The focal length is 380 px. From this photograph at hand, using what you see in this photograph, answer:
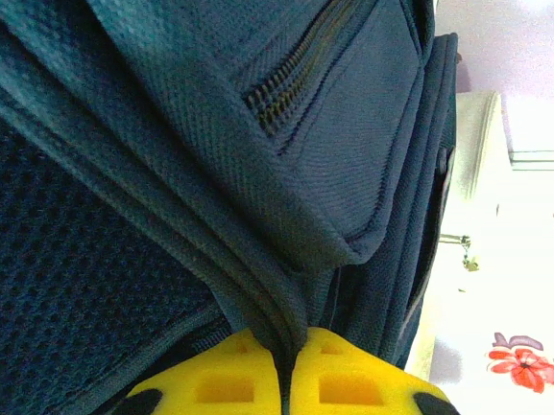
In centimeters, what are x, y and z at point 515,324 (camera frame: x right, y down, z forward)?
(41.6, 20.4, 64.6)

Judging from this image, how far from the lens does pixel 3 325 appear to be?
0.218 ft

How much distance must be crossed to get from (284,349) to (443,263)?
1.321 ft

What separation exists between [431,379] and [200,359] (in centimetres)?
74.5

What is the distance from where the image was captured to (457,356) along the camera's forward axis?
679 millimetres

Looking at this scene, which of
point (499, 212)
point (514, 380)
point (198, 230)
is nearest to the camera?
point (198, 230)

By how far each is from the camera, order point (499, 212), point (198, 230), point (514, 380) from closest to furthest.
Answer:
point (198, 230)
point (499, 212)
point (514, 380)

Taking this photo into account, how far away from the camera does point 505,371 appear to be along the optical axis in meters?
0.63

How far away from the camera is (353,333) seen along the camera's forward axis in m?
0.11

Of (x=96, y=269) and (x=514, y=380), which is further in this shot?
(x=514, y=380)

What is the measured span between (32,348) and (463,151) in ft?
1.48

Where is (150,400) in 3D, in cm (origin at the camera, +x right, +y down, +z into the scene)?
(-2.1, 3.2, 6.1)

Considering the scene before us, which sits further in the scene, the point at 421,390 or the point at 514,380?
the point at 514,380

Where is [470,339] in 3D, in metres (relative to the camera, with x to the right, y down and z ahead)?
(0.353, 0.241, 0.676)

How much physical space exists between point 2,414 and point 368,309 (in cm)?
9.1

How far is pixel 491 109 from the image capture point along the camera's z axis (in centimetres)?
43.6

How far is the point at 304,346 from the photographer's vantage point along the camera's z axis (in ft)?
0.26

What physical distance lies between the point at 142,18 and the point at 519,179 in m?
0.82

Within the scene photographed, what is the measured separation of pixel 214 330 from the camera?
0.09 m

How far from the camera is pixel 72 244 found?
70mm

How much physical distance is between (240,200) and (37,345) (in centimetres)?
4.7

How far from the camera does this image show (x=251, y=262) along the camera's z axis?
67mm
